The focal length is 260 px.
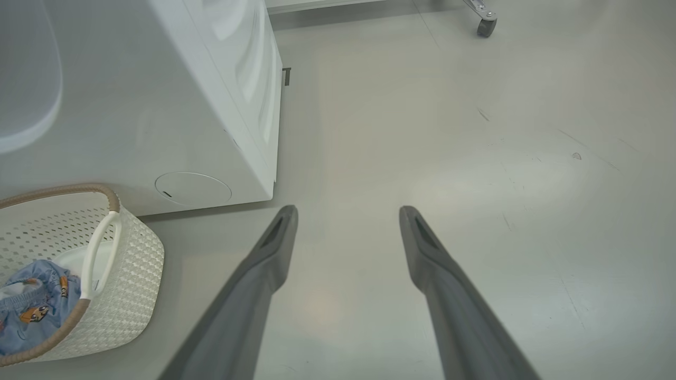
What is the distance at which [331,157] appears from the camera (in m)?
0.529

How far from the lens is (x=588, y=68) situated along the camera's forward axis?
63.9 cm

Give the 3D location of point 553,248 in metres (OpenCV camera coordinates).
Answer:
(0.338, 0.095, 0.389)

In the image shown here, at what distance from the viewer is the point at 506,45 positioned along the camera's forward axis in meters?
0.713

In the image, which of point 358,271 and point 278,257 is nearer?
point 278,257

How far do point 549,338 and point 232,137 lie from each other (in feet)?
1.592

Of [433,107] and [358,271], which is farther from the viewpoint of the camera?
[433,107]

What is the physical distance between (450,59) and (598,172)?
1.425ft

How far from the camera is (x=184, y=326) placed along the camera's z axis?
0.375 meters

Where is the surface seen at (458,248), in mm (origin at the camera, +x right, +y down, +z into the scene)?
(191, 94, 400)

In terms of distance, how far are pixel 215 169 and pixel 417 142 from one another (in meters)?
0.389

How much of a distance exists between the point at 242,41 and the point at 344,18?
0.615 m

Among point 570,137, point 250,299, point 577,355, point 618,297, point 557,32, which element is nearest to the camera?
point 250,299

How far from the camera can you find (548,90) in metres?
0.602

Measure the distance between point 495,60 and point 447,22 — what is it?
0.232 m

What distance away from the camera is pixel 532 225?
417 mm

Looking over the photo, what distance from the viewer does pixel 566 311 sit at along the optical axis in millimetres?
337

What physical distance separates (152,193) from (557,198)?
680 mm

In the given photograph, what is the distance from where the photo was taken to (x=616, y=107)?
0.559 m

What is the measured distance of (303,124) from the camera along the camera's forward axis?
0.590 meters

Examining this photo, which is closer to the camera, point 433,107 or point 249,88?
point 249,88

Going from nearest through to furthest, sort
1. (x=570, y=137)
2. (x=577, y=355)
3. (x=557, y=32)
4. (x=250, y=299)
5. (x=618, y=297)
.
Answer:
(x=250, y=299) → (x=577, y=355) → (x=618, y=297) → (x=570, y=137) → (x=557, y=32)

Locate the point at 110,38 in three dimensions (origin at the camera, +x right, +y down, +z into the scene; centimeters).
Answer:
(-19.1, -12.7, 20.8)
